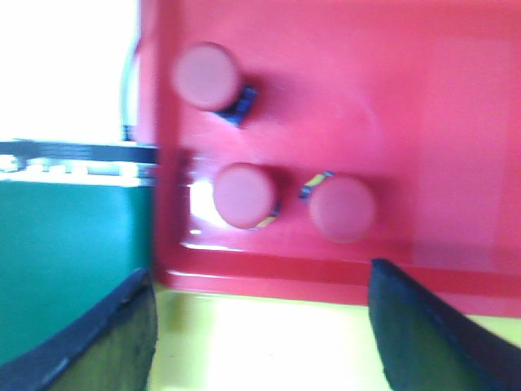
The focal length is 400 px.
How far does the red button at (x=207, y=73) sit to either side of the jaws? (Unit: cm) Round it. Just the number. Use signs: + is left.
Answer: 3
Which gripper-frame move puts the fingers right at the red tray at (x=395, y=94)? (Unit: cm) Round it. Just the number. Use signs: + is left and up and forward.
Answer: (-10, 3, 20)
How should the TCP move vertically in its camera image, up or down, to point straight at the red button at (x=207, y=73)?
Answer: up
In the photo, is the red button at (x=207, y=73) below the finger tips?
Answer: Nope
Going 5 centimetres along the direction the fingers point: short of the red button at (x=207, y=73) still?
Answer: Yep
